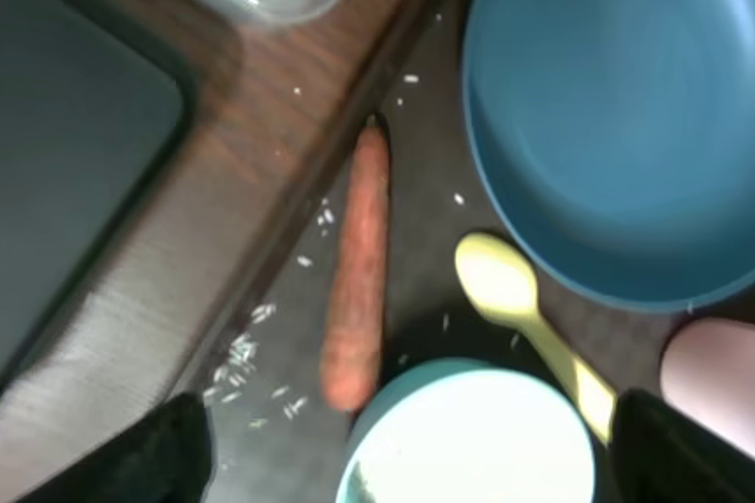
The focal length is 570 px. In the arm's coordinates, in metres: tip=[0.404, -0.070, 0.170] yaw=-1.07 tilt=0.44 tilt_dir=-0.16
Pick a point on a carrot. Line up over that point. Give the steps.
Carrot: at (354, 289)
Spot straight below the gripper: (296, 249)
Gap right in the image ≈ 0.024 m
Gap up in the image ≈ -0.015 m
Image right, in the arm's axes = (cos(yaw), sin(yaw)) = (cos(-1.07), sin(-1.07)) = (0.480, -0.877)
Image up, in the arm's axes = (-sin(yaw), cos(yaw)) = (0.877, 0.480)
Move = gap right × image right + gap up × image up = 0.024 × (0.480, -0.877) + (-0.015) × (0.877, 0.480) = (-0.002, -0.028) m
New position = tip + move = (0.404, -0.070) + (-0.002, -0.028) = (0.402, -0.098) m
Distance to move = √((-0.002)² + (-0.028)²) = 0.028 m
Lined up to begin with (within 0.02 m)? 0.028 ≥ 0.02, so no
